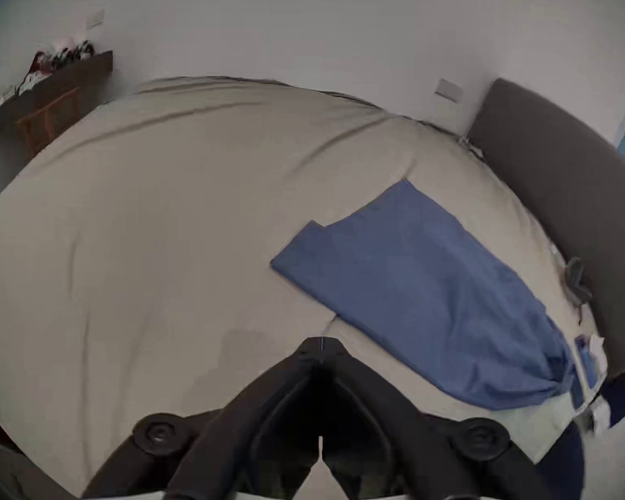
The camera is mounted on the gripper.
Question: distance from the point at (179, 321) to the point at (492, 256)?
A) 33 centimetres
B) 59 centimetres
Answer: B) 59 centimetres

Question: Quick one: the point at (250, 236) or the point at (339, 315), which is farther out from the camera?
A) the point at (250, 236)
B) the point at (339, 315)
Answer: A) the point at (250, 236)

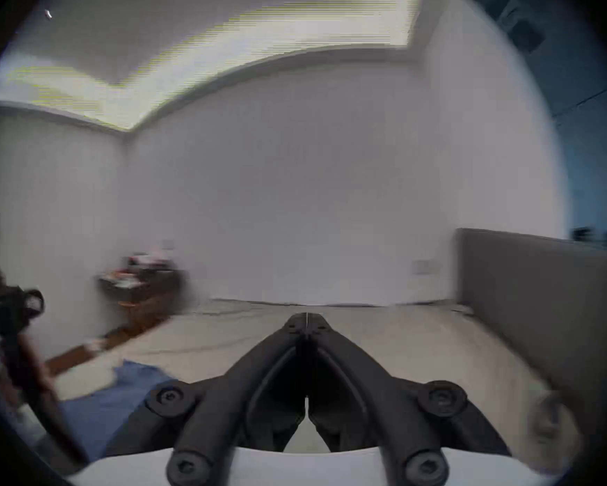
Question: distance from the point at (331, 179) to the point at (424, 156)?
A) 132 centimetres
B) 262 centimetres
C) 67 centimetres
D) 518 centimetres
Answer: C) 67 centimetres

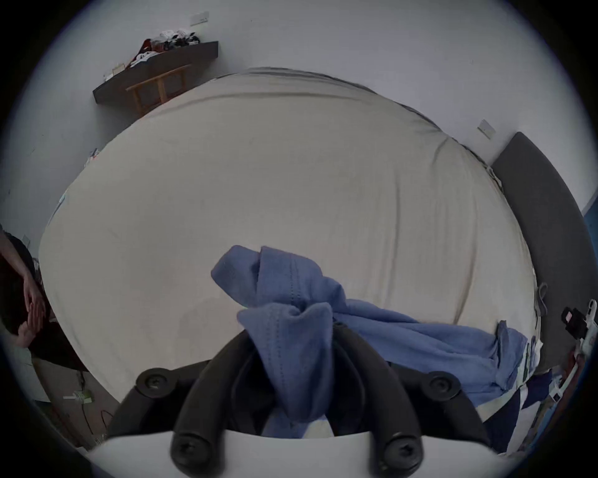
Question: distance from the point at (365, 250) to the point at (389, 146)?
A) 35 centimetres
B) 10 centimetres
C) 19 centimetres
Answer: A) 35 centimetres

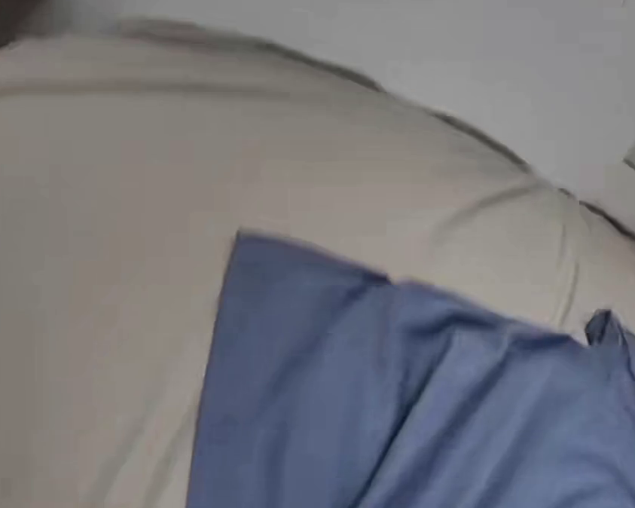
Question: distance from the point at (435, 455) to the point at (192, 145)?
A) 34 centimetres
B) 81 centimetres
C) 52 centimetres
Answer: C) 52 centimetres

